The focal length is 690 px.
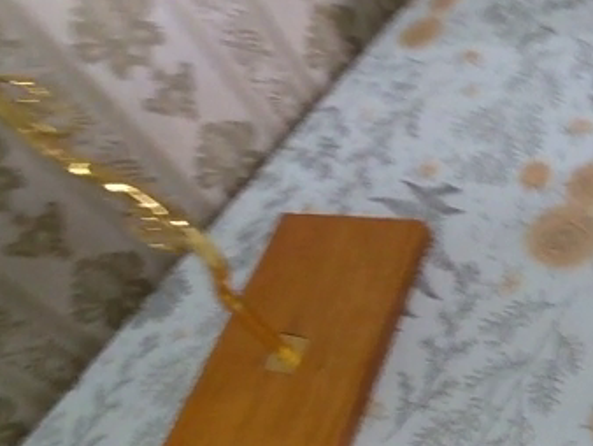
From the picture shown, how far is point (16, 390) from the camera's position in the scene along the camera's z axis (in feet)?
1.740

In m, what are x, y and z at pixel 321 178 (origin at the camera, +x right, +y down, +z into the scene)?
(0.021, -0.035, 0.538)

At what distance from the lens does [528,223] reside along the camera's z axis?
1.349ft

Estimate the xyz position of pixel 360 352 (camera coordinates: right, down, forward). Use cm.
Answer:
(3.8, 7.5, 39.6)

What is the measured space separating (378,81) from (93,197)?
245 mm

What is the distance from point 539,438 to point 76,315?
0.361 meters

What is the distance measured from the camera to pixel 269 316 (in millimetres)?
450

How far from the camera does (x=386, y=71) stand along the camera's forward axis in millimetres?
580

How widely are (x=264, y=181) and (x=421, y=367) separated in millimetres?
239

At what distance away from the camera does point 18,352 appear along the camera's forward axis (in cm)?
52.2

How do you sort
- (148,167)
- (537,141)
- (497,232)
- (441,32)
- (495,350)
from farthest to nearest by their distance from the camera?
(441,32) → (148,167) → (537,141) → (497,232) → (495,350)

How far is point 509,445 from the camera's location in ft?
1.096

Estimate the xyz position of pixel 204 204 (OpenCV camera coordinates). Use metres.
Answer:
(-0.075, -0.015, 0.582)

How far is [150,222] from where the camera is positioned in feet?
1.079

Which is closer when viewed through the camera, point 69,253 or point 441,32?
point 69,253

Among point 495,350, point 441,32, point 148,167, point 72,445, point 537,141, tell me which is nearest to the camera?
point 495,350

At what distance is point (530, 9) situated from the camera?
0.536 metres

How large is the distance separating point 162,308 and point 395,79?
0.862ft

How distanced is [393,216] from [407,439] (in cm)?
16.4

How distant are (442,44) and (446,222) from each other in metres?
0.190

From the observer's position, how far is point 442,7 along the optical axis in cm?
59.8

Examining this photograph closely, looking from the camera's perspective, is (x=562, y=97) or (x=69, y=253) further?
(x=69, y=253)

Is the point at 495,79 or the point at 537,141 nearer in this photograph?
the point at 537,141
